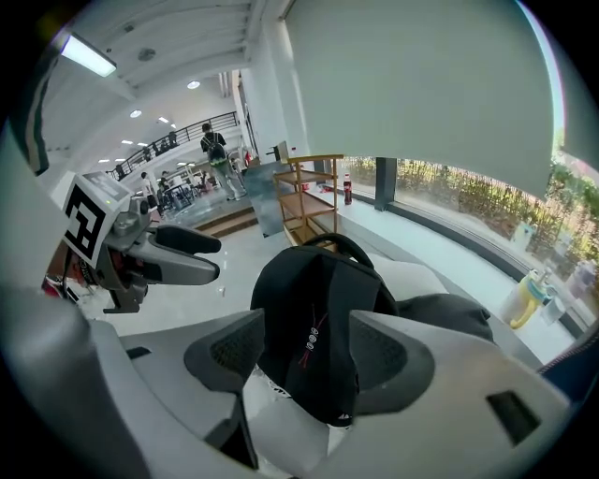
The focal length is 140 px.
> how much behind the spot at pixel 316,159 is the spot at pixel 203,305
42.4 cm
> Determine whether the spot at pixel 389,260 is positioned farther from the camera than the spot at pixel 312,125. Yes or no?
No
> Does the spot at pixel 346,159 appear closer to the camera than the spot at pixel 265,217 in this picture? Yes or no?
Yes
